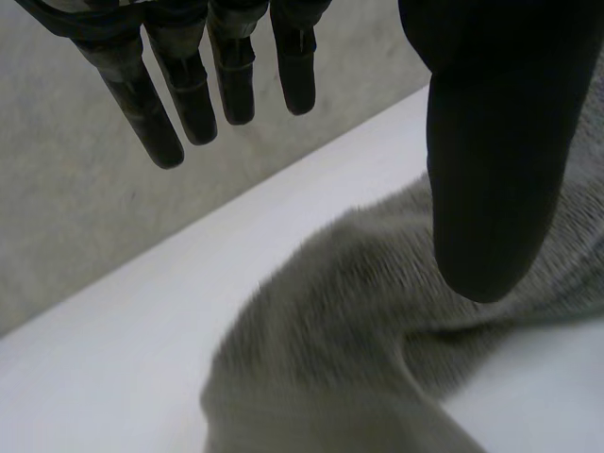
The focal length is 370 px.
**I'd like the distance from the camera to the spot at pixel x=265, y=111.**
Around 73.1 centimeters.

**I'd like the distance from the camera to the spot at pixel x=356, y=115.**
Around 82.1 centimeters.

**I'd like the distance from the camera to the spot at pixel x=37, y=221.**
Around 60.6 centimeters.

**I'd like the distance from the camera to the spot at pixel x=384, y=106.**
Around 84.7 centimeters.

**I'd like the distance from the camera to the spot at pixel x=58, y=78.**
Around 57.4 centimeters.

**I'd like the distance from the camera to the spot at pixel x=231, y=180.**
Around 73.4 centimeters.

